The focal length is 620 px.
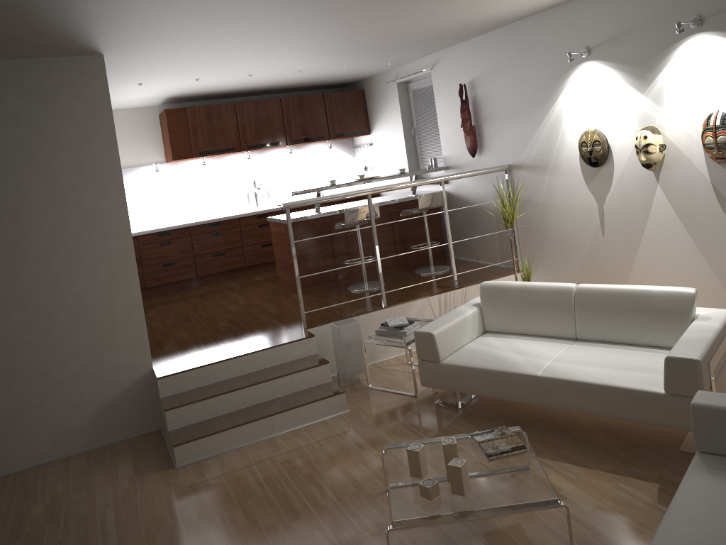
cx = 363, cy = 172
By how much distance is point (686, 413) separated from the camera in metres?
3.15

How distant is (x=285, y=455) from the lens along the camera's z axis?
12.9ft

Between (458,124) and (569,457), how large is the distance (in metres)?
3.92

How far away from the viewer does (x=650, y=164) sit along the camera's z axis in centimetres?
447

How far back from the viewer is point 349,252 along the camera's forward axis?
264 inches

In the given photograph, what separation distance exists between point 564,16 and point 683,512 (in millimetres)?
3853

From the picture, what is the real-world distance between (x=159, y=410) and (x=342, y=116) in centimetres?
483

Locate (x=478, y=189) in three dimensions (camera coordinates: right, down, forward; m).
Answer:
(1.22, 0.17, 6.58)

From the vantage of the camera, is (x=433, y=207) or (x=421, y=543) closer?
(x=421, y=543)

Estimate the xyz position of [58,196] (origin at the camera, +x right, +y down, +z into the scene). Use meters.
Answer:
(-2.16, 0.16, 4.40)

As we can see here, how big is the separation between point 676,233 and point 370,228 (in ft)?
10.5

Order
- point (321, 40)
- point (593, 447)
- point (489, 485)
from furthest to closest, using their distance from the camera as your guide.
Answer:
point (321, 40) > point (593, 447) > point (489, 485)

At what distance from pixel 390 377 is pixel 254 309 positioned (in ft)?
5.57

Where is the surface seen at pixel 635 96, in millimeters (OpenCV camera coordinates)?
(2021, -570, 4603)

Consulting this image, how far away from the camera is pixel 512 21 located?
5.64 m

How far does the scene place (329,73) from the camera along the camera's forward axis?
7.42 meters

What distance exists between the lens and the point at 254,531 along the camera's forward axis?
3167mm

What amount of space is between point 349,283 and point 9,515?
11.9ft

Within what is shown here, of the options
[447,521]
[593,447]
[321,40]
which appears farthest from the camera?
[321,40]

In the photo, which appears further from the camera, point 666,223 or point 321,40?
point 321,40

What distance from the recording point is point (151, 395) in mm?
4622

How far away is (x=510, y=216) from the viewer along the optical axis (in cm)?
526

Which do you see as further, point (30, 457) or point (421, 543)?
point (30, 457)
